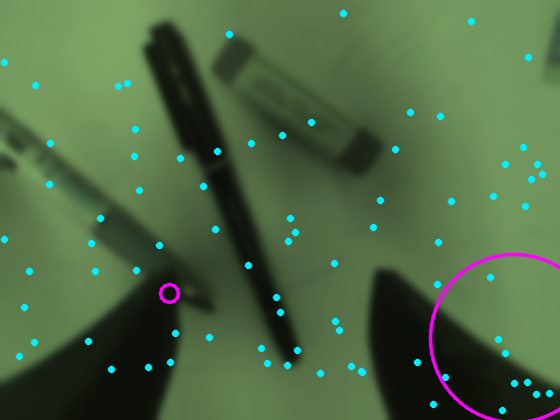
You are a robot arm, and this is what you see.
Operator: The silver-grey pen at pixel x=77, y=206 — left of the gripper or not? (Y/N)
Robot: Y
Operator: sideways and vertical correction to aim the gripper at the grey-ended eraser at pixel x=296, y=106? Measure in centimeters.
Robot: right: 0.9 centimetres, up: 4.0 centimetres
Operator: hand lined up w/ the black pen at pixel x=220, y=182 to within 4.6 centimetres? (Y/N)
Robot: Y
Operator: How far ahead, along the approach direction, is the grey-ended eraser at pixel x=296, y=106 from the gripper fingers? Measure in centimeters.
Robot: 5.5 centimetres
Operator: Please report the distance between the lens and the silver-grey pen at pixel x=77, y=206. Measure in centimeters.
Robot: 16.4 centimetres
